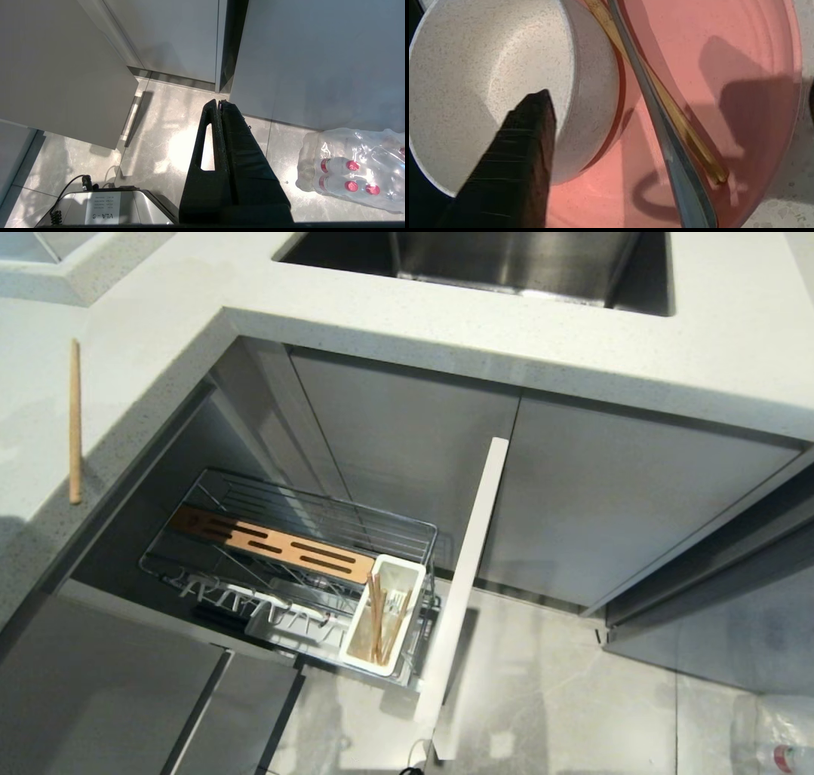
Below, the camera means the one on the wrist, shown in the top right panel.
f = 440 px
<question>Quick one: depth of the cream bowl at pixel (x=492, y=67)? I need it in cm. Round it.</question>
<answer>27 cm</answer>
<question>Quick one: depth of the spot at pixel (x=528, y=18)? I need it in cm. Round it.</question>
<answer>26 cm</answer>
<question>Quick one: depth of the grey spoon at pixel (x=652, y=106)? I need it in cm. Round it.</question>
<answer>21 cm</answer>
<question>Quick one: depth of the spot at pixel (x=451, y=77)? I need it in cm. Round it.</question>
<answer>26 cm</answer>
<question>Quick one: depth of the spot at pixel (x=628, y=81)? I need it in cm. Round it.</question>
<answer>23 cm</answer>
